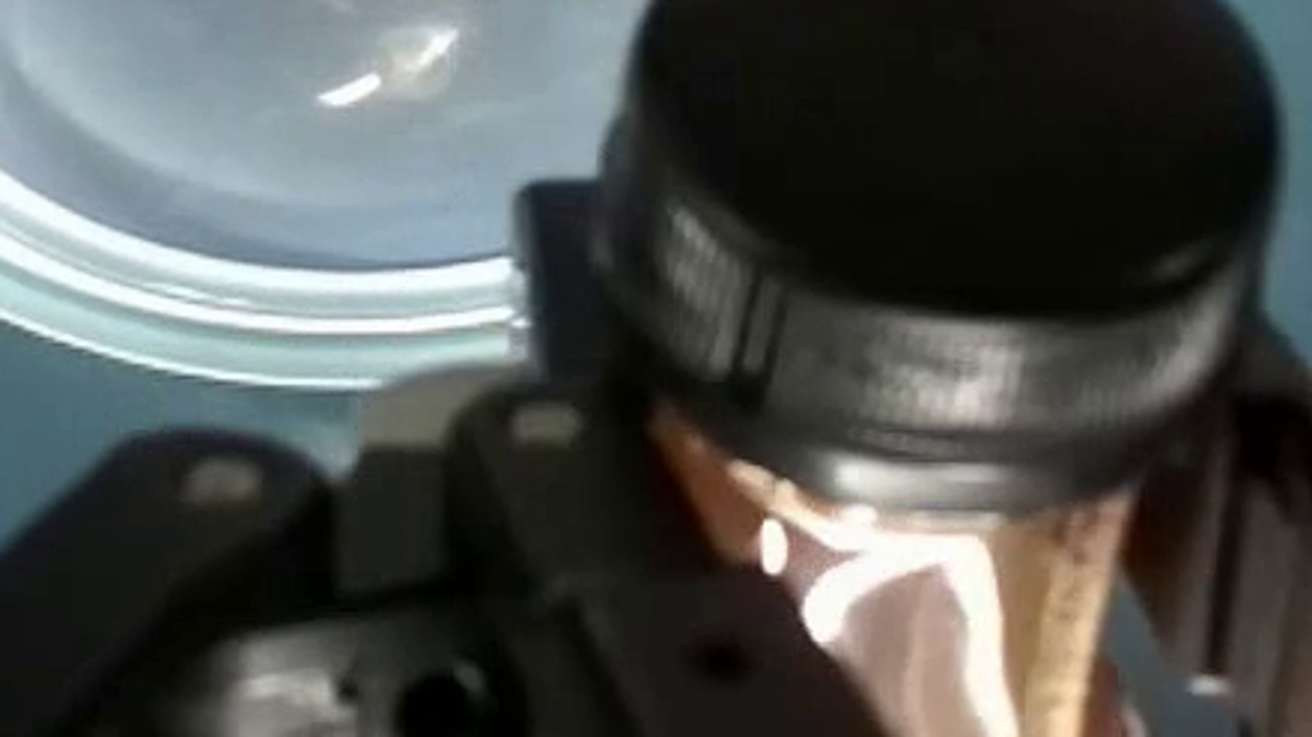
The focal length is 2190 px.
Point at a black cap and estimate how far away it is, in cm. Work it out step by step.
Pixel: (937, 168)
Opposite edges: (613, 131), (1256, 259)
Apparent span = sqrt((1256 - 613)^2 + (259 - 131)^2) = 656 px
Real span: about 4.0 cm
Distance = focal length * real span / apparent span = 2190 * 4.0 / 656 = 13.4 cm
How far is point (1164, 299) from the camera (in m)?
0.13
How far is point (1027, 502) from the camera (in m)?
0.14
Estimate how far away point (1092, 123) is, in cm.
13.8
